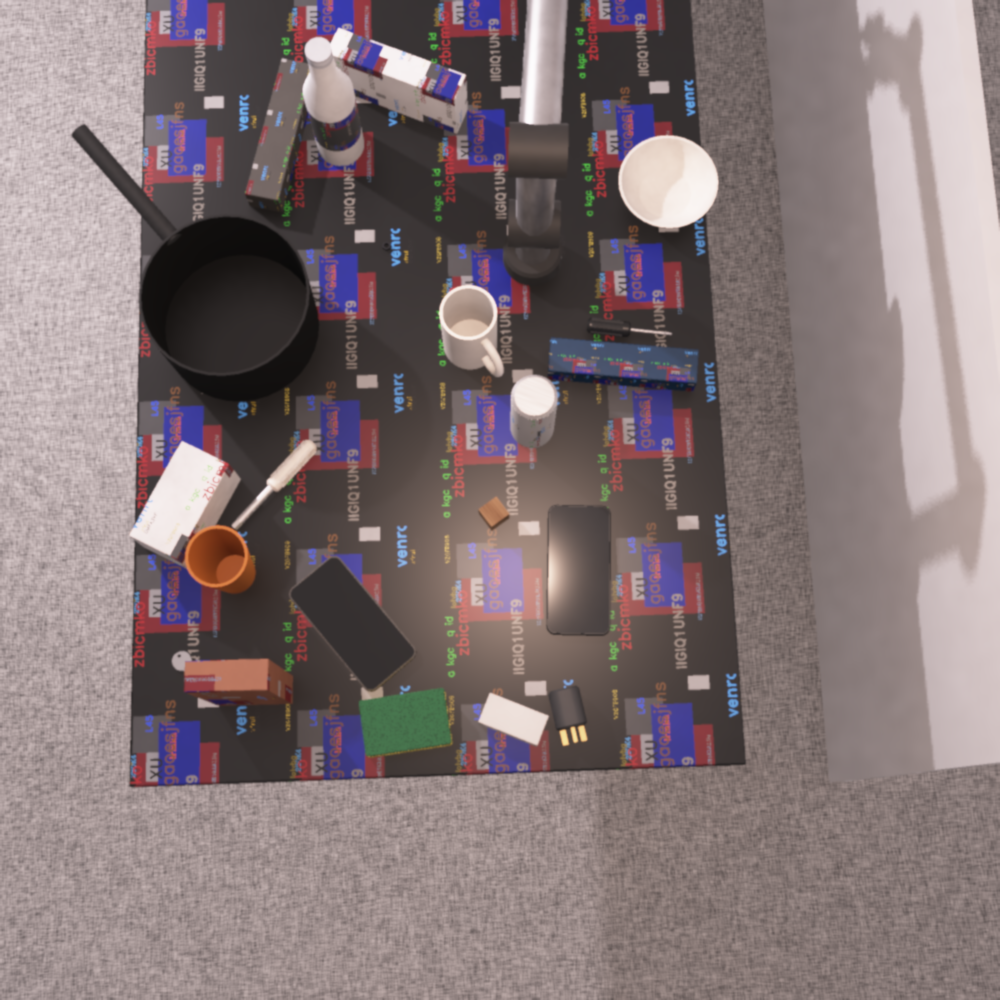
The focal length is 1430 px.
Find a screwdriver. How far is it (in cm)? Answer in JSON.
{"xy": [280, 477], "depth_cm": 171.9}
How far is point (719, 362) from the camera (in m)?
2.590
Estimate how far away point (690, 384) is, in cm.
173.3
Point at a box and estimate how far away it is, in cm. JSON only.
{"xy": [402, 81], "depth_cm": 175.7}
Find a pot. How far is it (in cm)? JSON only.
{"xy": [220, 295], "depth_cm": 178.6}
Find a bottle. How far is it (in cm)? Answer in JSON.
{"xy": [331, 106], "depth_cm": 168.5}
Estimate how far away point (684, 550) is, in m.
1.717
